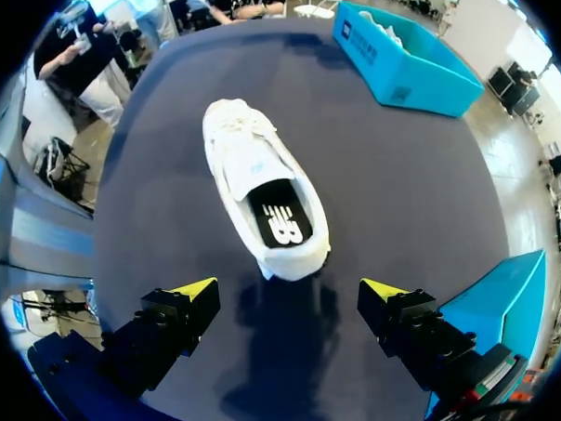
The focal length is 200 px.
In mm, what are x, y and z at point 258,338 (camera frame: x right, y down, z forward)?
(-32, 174, 224)

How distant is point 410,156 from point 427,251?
0.174m

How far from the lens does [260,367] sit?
21.0 cm

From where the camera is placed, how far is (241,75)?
361 mm

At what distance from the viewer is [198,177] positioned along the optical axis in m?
0.291

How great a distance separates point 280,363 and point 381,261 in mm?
207

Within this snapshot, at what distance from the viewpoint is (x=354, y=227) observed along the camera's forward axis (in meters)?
0.263

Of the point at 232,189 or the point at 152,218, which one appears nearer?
the point at 232,189

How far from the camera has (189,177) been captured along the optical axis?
29.2 centimetres

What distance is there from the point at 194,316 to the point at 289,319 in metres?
0.188

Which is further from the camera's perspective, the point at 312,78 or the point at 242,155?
the point at 312,78

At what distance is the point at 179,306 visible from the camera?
67 mm

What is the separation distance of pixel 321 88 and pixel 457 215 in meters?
0.374

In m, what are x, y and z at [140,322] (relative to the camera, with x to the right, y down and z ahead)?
(-0.059, 0.046, 0.056)

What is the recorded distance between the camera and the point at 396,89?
0.279 metres

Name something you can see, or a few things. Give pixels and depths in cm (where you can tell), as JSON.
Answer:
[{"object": "shoe", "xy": [259, 181], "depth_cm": 17.2}, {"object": "teal box", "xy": [500, 299]}]

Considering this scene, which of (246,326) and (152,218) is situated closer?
(246,326)

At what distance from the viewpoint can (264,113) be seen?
32.3 cm
